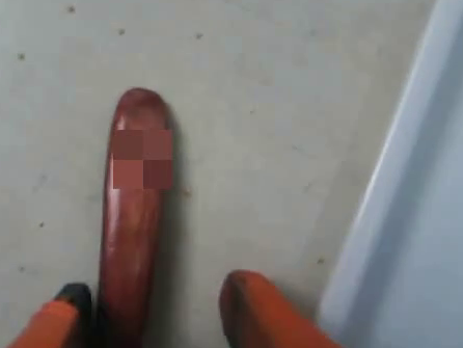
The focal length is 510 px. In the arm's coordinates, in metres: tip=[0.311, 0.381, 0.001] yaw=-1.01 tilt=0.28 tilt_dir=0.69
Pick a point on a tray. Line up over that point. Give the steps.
Tray: at (413, 187)
Spot straight below the gripper: (164, 316)
Error right in the picture ≈ 0.058 m
Error up in the picture ≈ 0.033 m
Picture right, in the arm's axes = (cos(yaw), sin(yaw)) = (cos(-1.01), sin(-1.01)) = (0.532, -0.847)
Picture up, in the arm's axes = (-sin(yaw), cos(yaw)) = (0.847, 0.532)
Move = error right × picture right + error up × picture up = 0.058 × (0.532, -0.847) + 0.033 × (0.847, 0.532) = (0.059, -0.032) m
Target = tip + move = (0.311, 0.381) + (0.059, -0.032) = (0.370, 0.349) m
Distance to move = √(0.059² + (-0.032)²) = 0.067 m
Already lined up (within 0.02 m)? 0.067 ≥ 0.02, so no
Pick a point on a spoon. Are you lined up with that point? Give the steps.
Spoon: at (135, 218)
Spot straight below the gripper: (164, 316)
Error right in the picture ≈ -0.007 m
Error up in the picture ≈ 0.027 m
Picture right, in the arm's axes = (cos(yaw), sin(yaw)) = (cos(-1.01), sin(-1.01)) = (0.532, -0.847)
Picture up, in the arm's axes = (-sin(yaw), cos(yaw)) = (0.847, 0.532)
Move = error right × picture right + error up × picture up = -0.007 × (0.532, -0.847) + 0.027 × (0.847, 0.532) = (0.019, 0.020) m
Target = tip + move = (0.311, 0.381) + (0.019, 0.020) = (0.330, 0.401) m
Distance to move = √(0.019² + 0.020²) = 0.028 m
Lined up (within 0.02 m)? 0.028 ≥ 0.02, so no
